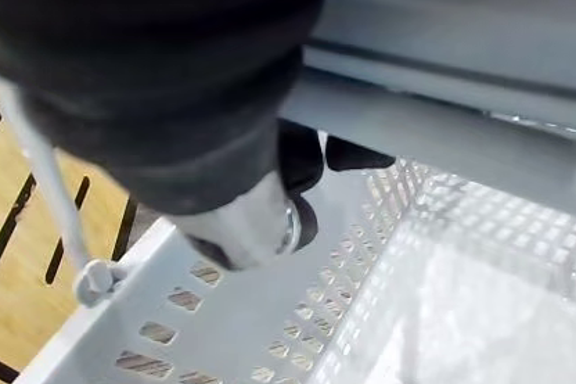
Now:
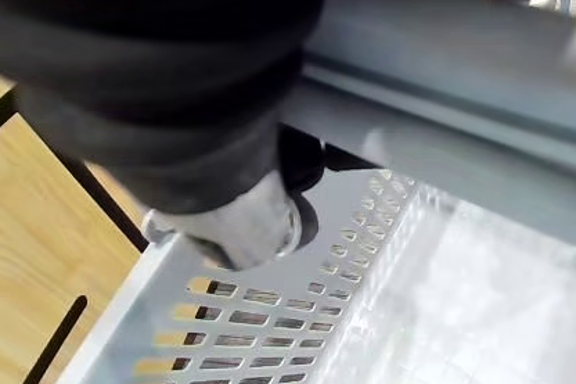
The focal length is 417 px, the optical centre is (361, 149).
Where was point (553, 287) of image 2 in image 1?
[378, 267]
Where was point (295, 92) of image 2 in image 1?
on the gripper
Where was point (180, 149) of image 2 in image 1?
on the gripper
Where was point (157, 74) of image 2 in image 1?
on the gripper
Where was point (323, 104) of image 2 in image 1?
on the gripper
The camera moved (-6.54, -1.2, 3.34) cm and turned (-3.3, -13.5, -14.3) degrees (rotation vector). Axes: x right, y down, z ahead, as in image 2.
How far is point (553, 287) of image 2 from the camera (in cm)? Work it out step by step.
Match in image 1: (378, 267)
Lens distortion: small
Without the rotation = (378, 267) rotated by (3.3, 13.5, 14.3) degrees = (449, 258)
Shift in x = 449 - 553 = -104 px
Pixels from centre = 449 - 361 = 88 px
Depth = (focal length · move right - pixels from centre · move ahead) / shift = (417 · (-6.54) - 88 · 3.34) / (-104) = (-2727.18 - 293.92) / (-104) = -3021.1 / (-104) = 29.0 cm
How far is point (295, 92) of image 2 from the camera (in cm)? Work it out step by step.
Match in image 1: it moves with the camera, so can't triangulate
Estimated depth ≈ 7.9 cm
